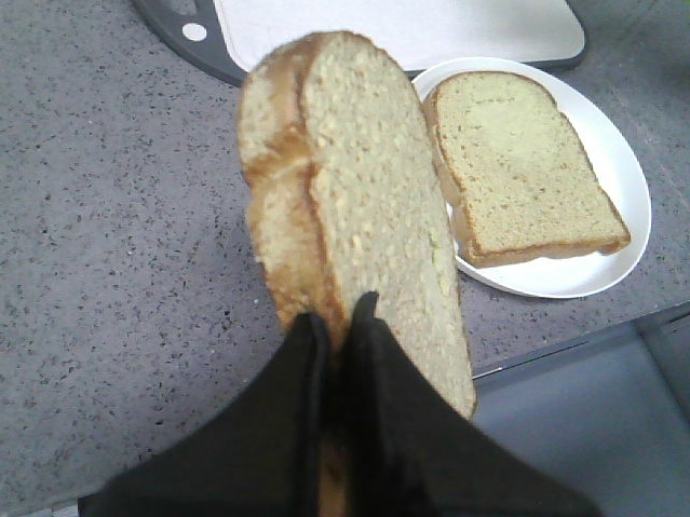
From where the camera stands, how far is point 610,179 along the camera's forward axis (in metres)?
0.37

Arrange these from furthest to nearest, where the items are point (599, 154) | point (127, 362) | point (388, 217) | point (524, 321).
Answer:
point (599, 154) > point (524, 321) > point (127, 362) > point (388, 217)

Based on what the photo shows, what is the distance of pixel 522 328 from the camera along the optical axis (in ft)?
1.02

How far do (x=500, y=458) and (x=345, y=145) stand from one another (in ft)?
0.27

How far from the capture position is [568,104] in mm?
381

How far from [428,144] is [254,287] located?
0.14m

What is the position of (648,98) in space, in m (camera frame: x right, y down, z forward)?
(0.248, -0.131, 0.431)

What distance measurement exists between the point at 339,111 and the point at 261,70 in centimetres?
2.1

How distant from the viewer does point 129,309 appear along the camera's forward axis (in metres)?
0.26

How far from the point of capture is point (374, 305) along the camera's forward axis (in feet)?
0.42

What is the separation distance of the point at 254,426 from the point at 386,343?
0.04 m

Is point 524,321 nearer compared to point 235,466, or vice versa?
point 235,466

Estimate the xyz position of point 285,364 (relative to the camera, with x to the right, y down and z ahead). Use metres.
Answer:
(-0.011, 0.019, 0.096)

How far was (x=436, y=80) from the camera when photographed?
35.9 centimetres

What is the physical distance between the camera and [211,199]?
299 mm

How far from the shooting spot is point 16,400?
9.26 inches

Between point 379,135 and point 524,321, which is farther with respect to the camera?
point 524,321

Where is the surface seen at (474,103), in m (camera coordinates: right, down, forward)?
(0.085, -0.102, 0.344)

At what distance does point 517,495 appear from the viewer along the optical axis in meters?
0.06

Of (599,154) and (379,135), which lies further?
(599,154)

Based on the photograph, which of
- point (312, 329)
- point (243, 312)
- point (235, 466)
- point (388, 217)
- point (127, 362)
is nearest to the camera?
point (235, 466)

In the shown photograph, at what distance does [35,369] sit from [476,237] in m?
0.23

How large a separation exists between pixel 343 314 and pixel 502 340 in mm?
210
